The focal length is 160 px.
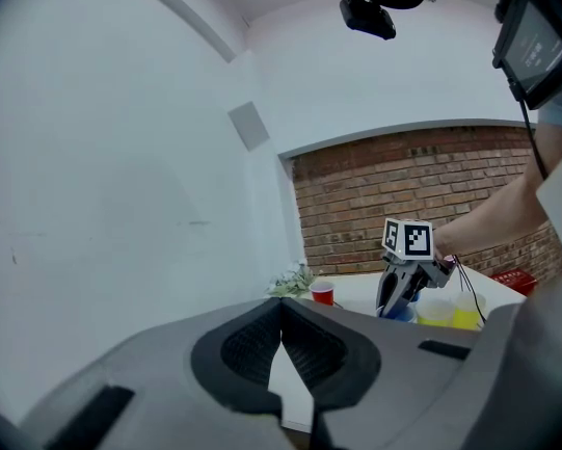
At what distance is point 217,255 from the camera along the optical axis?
524 mm

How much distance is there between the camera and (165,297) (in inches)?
12.75

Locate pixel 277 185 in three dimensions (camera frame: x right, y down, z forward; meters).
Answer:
(-0.015, -0.197, 0.764)

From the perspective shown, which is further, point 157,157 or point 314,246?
point 314,246

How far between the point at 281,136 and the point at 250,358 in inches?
36.06

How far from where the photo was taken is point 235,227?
0.638 metres

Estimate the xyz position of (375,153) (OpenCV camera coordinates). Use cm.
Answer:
(53.5, -40.3, 76.2)

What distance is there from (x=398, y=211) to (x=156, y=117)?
1.118 metres

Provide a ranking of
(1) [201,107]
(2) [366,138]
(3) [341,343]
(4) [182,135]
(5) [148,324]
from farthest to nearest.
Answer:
(2) [366,138] > (1) [201,107] > (4) [182,135] > (5) [148,324] > (3) [341,343]

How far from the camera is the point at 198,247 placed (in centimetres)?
45.8

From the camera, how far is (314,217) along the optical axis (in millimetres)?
909

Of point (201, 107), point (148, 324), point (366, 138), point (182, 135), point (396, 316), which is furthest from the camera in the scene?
point (366, 138)

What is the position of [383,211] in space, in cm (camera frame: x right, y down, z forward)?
(55.8, -7.2, 76.3)

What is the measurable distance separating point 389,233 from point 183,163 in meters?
0.595

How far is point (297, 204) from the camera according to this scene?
0.943 m

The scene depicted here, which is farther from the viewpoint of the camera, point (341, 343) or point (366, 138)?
point (366, 138)

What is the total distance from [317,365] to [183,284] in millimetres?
440

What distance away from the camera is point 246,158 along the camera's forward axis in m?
0.805

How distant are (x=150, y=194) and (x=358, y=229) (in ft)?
3.006

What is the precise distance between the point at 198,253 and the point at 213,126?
54.2 centimetres

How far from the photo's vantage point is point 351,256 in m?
0.833

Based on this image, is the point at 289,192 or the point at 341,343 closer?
the point at 341,343

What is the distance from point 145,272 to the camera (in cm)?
29.4
